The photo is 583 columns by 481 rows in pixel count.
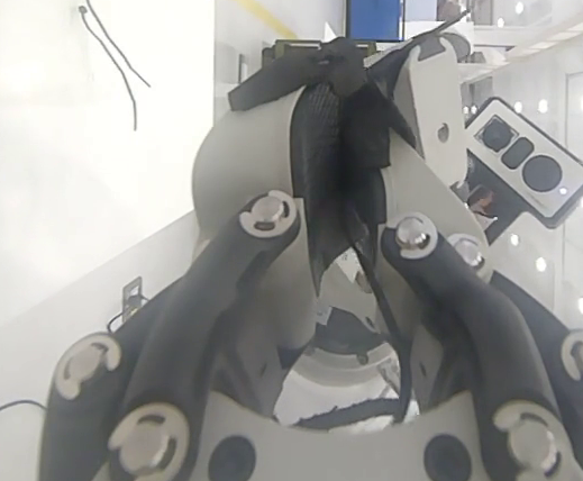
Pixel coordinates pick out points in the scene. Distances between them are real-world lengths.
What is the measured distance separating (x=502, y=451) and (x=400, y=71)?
0.339 feet

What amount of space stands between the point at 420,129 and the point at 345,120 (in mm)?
27

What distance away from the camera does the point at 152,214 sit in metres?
0.515

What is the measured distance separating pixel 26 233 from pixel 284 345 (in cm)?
29.4

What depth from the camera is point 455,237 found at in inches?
4.08

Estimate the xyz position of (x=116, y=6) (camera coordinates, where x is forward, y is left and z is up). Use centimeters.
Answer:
(39.1, 14.2, 19.1)

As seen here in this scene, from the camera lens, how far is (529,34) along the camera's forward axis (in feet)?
18.822

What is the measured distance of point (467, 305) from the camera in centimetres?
8.3

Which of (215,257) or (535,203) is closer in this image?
(215,257)

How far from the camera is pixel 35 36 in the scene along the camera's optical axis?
0.315 metres

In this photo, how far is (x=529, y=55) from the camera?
625.9 centimetres

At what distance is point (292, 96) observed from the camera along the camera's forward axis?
12.7 cm

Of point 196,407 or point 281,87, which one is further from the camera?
point 281,87

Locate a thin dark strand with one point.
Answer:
(108, 53)

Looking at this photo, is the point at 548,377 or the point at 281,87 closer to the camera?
the point at 548,377

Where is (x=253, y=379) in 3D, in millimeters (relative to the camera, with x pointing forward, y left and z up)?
(97, 5, -22)

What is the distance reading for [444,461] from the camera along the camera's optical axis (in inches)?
2.77

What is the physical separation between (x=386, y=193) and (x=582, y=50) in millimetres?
7101
